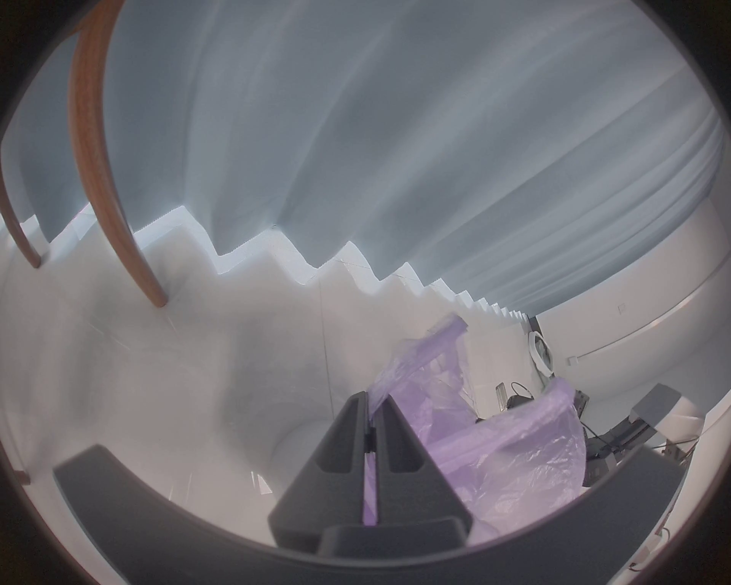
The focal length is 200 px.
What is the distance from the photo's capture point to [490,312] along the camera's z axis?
105.1 centimetres

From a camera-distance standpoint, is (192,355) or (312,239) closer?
(192,355)

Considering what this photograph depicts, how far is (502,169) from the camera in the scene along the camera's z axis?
10.99 inches

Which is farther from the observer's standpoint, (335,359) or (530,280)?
(530,280)

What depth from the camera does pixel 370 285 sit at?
22.66 inches

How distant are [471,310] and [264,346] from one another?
904 millimetres

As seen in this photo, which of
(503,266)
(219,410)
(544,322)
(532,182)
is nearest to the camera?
(219,410)

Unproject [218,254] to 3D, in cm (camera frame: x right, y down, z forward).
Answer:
(-28.0, -7.4, 32.0)

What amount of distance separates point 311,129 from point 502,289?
0.994 meters

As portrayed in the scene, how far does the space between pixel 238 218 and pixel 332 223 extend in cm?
17.4

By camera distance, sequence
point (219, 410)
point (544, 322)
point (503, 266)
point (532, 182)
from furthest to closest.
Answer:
point (544, 322)
point (503, 266)
point (532, 182)
point (219, 410)

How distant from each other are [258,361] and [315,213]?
0.953 ft

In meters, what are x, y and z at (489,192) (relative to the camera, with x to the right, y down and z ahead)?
(0.235, -0.190, 0.311)

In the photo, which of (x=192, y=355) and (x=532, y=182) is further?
(x=532, y=182)

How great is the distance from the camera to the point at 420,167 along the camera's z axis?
346 mm

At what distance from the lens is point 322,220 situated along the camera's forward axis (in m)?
0.359

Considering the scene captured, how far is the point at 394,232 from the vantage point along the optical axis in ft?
1.473

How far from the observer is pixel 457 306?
32.32 inches

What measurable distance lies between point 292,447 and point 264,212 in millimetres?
425

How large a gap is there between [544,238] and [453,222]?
16.66 inches

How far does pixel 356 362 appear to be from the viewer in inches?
16.96

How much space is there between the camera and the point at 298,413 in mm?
306

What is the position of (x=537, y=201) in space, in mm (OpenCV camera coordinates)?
(425, -226, 361)
